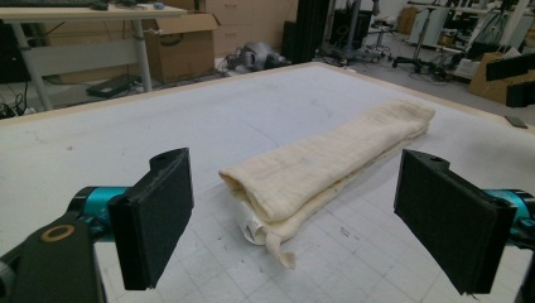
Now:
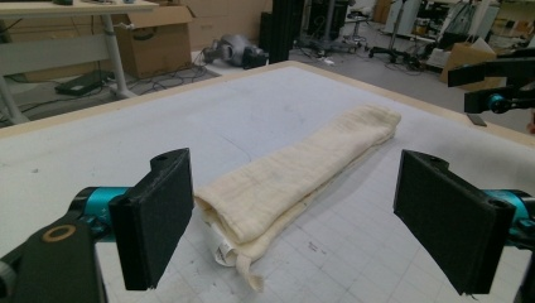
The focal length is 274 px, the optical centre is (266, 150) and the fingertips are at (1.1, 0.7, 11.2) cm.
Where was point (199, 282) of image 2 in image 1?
[227, 258]
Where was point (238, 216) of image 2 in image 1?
[268, 196]
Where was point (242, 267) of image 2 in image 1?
[273, 244]
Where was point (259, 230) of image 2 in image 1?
[289, 211]
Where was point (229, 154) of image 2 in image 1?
[256, 141]
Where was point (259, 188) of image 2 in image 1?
[288, 172]
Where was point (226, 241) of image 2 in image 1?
[255, 219]
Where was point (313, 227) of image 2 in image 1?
[344, 214]
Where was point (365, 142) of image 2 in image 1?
[397, 133]
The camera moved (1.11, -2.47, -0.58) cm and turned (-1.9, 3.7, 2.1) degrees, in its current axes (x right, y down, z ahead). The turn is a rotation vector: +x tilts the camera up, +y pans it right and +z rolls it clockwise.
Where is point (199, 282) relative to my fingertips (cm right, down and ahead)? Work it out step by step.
Same point in image 1: (227, 258)
Lens distortion: small
Corrected for the turn = (227, 258) rotated by (1.9, -3.7, -2.1) degrees = (213, 250)
Shift in y = 250 - 282 = -32 px
Pixels from centre = 250 - 150 = 100 px
Depth = (focal length × move down - pixels from centre × move ahead) / shift = (274 × (-2.47) - 100 × (-0.58)) / (-32) = (-676.78 - (-58)) / (-32) = -618.78 / (-32) = 19.3 cm
Right of the camera = (x - centre x) × depth / focal length = (199 - 266) × 19.3 / 274 = -4.7 cm
Down from the camera = (y - centre y) × depth / focal length = (282 - 150) × 19.3 / 274 = 9.3 cm
Offset = (right, down, depth) - fingertips = (-4.7, 9.3, 19.3) - (1.1, 0.7, 11.2) = (-5.8, 8.6, 8.1) cm
Between the fingers? no
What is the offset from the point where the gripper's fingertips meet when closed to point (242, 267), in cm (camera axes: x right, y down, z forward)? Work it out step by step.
Same point in image 1: (273, 244)
Lens distortion: small
Corrected for the turn = (273, 244) rotated by (1.9, -3.7, -2.1) degrees = (259, 234)
Shift in y = 234 - 267 = -33 px
Pixels from centre = 234 - 150 = 84 px
Depth = (focal length × move down - pixels from centre × move ahead) / shift = (274 × (-2.47) - 84 × (-0.58)) / (-33) = (-676.78 - (-48.72)) / (-33) = -628.06 / (-33) = 19.0 cm
Right of the camera = (x - centre x) × depth / focal length = (242 - 266) × 19.0 / 274 = -1.7 cm
Down from the camera = (y - centre y) × depth / focal length = (267 - 150) × 19.0 / 274 = 8.1 cm
Offset = (right, down, depth) - fingertips = (-1.7, 8.1, 19.0) - (1.1, 0.7, 11.2) = (-2.8, 7.4, 7.8) cm
Between the fingers? no
